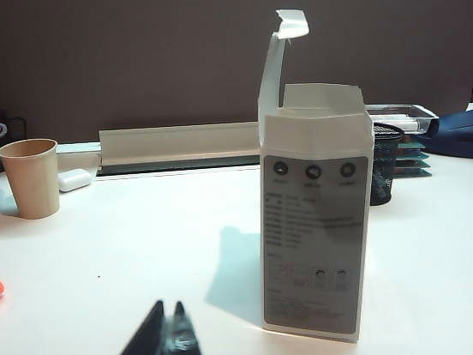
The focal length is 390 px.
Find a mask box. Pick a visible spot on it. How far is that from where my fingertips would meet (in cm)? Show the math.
Where the fingertips would meet: at (168, 315), depth ≈ 9.5 cm
Mask box: at (318, 211), depth ≈ 28.1 cm
Ahead = object depth - fingertip depth = 28.1 - 9.5 = 18.6 cm
Right of the fingertips ≈ 9.0 cm
Down from the fingertips ≈ -0.1 cm
Total distance = √(ahead² + right² + down²) = √(18.6² + 9.0² + (-0.1)²) = 20.7 cm
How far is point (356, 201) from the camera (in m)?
0.28
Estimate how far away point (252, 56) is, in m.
0.74
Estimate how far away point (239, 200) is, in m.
0.56
